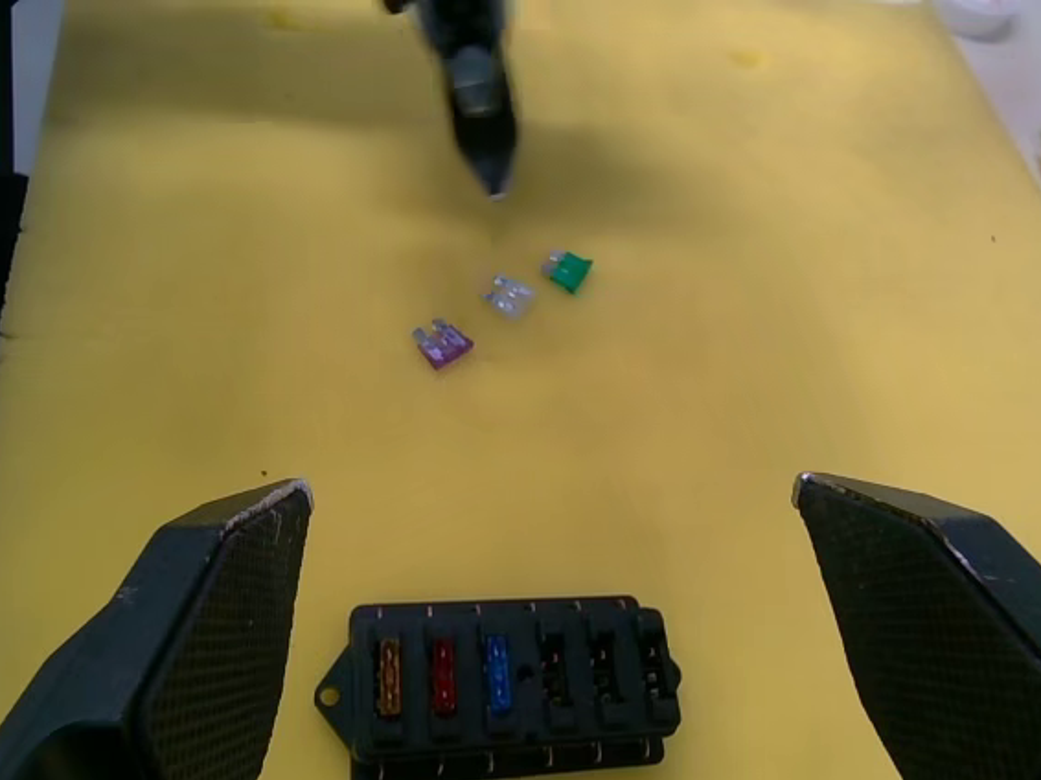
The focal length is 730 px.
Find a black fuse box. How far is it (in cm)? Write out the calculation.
Position in the image: (451, 690)
Opposite edges: (317, 703), (678, 669)
Apparent size = √((678 − 317)² + (703 − 669)²) = 363 px
Real size ≈ 10.5 cm
Depth = focal length × real size ÷ apparent size = 730 × 10.5 ÷ 363 = 21.1 cm
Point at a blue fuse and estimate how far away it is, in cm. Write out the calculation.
Position in the image: (497, 666)
Opposite edges: (494, 635), (500, 714)
Apparent size = √((500 − 494)² + (714 − 635)²) = 79 px
Real size ≈ 2.1 cm
Depth = focal length × real size ÷ apparent size = 730 × 2.1 ÷ 79 = 19.4 cm
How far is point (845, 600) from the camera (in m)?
0.094
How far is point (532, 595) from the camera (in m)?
0.244
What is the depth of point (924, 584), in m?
0.075
